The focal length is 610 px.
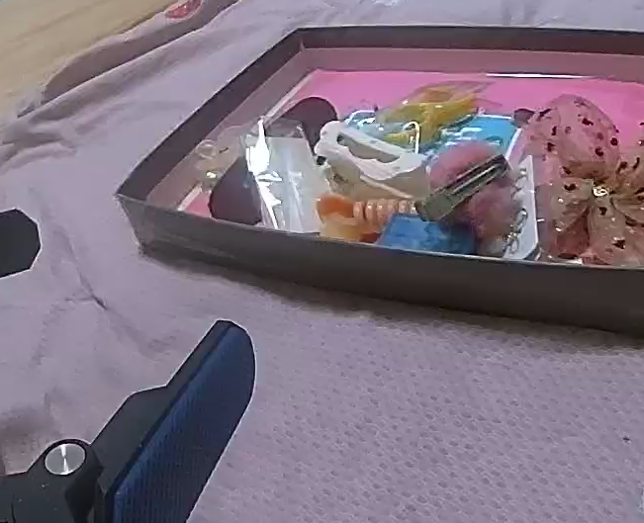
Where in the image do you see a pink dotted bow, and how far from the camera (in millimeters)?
(602, 177), 267 millimeters

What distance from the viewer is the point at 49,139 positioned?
1.738 feet

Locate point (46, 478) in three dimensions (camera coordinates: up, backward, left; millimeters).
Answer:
(-31, -77, 41)

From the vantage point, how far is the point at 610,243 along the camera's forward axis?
9.64 inches

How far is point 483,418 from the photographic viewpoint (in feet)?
0.747

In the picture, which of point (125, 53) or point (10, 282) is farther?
point (125, 53)

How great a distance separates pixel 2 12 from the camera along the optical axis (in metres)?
1.146

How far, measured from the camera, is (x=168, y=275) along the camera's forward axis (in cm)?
34.1

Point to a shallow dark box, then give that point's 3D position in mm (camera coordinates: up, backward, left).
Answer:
[405,281], at (-9, -267, -36)

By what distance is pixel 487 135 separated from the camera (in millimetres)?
353

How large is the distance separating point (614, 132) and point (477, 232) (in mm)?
90

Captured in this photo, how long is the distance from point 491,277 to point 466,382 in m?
0.045

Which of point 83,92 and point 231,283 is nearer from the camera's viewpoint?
point 231,283

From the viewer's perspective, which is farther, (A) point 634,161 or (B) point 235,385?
(A) point 634,161

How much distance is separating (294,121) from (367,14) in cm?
22.9

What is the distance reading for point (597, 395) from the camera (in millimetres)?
218

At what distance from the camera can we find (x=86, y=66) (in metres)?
0.569

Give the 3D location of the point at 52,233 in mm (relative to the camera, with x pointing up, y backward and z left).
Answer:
(12, -401, 193)

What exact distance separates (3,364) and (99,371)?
79 millimetres
